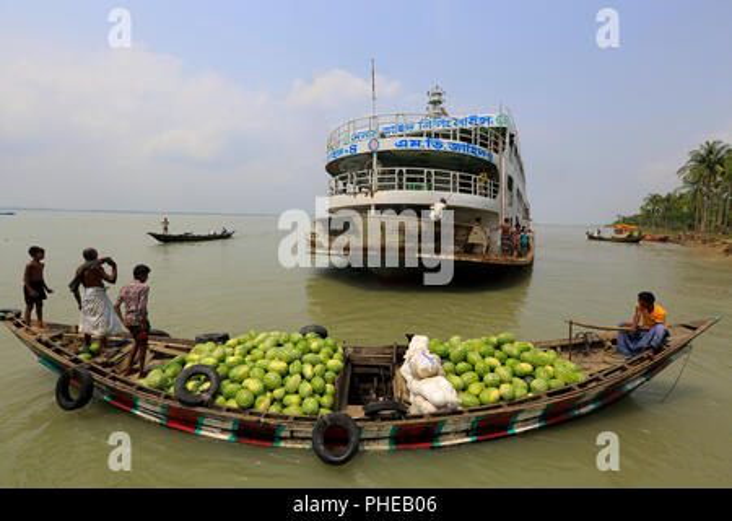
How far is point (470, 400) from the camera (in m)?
4.078
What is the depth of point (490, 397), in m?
4.152
